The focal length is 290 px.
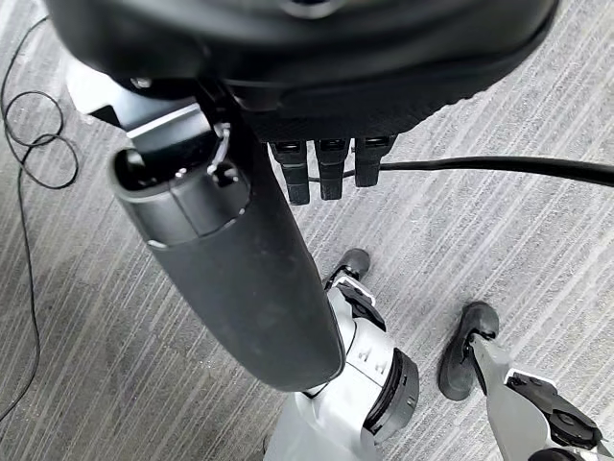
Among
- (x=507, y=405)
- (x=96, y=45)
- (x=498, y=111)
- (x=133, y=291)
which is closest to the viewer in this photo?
(x=96, y=45)

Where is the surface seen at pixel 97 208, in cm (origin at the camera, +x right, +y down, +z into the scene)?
(-48.0, -7.0, 67.2)

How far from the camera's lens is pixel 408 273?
60.0 cm

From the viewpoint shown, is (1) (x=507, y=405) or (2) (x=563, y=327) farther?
(2) (x=563, y=327)

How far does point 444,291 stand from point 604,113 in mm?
435

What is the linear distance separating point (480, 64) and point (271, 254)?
56 mm

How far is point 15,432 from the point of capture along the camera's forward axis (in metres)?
0.750

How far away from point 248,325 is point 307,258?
0.025 meters

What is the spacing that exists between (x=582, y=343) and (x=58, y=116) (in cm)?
124.3

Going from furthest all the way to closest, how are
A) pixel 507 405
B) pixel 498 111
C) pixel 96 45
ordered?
pixel 498 111
pixel 507 405
pixel 96 45

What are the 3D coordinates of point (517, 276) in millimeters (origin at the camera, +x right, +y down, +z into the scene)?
(418, 72, 571)

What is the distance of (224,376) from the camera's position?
25.07 inches

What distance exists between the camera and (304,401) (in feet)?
0.740

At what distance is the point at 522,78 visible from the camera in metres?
0.538

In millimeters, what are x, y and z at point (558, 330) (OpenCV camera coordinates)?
(500, 180, 568)

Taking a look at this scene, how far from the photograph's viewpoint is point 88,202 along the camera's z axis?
2.217 feet

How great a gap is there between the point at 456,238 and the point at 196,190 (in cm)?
61.6

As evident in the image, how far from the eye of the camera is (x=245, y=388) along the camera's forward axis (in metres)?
0.628

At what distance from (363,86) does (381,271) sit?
0.582 metres

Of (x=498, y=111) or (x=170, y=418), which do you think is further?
(x=170, y=418)

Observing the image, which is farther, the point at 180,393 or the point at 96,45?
the point at 180,393

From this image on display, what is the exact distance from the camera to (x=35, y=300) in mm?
712

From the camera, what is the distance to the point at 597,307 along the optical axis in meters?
0.556
